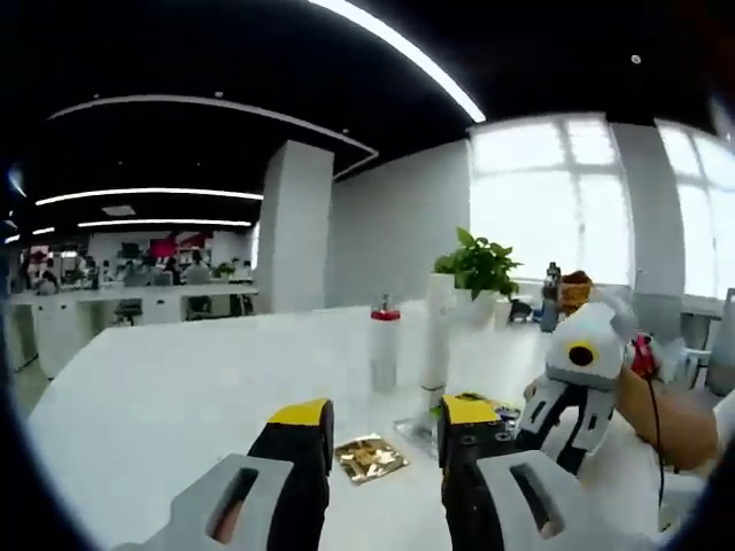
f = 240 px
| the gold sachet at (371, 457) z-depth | 8.5 inches |
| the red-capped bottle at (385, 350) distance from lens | 14.5 inches |
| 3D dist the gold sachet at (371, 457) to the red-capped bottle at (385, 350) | 6.9 inches |
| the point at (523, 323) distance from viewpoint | 35.2 inches |
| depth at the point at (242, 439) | 8.4 inches |
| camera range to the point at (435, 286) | 12.0 inches |
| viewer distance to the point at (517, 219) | 81.6 inches |
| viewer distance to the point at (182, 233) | 142.8 inches |
